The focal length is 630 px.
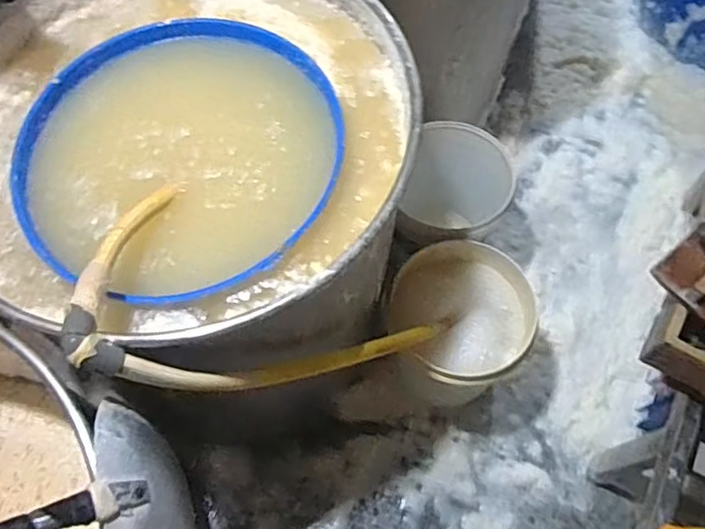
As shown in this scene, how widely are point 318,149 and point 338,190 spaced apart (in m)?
0.085

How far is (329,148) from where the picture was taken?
102.9cm

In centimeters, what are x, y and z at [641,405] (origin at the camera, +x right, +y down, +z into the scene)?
(69.7, 34.1, 156.0)

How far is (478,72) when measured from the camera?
1.576 meters

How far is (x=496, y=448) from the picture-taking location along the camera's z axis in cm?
154.2

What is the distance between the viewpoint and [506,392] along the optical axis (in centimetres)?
163.3

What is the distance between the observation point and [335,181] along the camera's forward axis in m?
0.979

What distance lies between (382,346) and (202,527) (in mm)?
638

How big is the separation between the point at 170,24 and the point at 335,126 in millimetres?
382

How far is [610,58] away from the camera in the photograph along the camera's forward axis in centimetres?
204.0

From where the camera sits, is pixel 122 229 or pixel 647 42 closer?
pixel 122 229

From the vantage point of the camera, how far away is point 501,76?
1807mm

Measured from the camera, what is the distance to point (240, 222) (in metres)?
0.996

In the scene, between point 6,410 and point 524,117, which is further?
point 524,117

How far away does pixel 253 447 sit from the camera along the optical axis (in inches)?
59.14

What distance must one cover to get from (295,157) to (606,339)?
3.464 feet

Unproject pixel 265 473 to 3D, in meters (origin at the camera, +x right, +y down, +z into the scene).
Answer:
(-0.210, 0.501, 1.492)

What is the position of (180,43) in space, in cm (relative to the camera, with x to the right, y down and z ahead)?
(-31.3, -40.2, 112.3)

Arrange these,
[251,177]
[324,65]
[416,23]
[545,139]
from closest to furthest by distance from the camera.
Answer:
[251,177]
[324,65]
[416,23]
[545,139]

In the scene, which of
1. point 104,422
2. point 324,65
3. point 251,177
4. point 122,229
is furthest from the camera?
point 324,65

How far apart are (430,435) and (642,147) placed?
1098mm

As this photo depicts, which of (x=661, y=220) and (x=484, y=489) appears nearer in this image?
(x=484, y=489)

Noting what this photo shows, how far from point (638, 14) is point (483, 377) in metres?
1.469
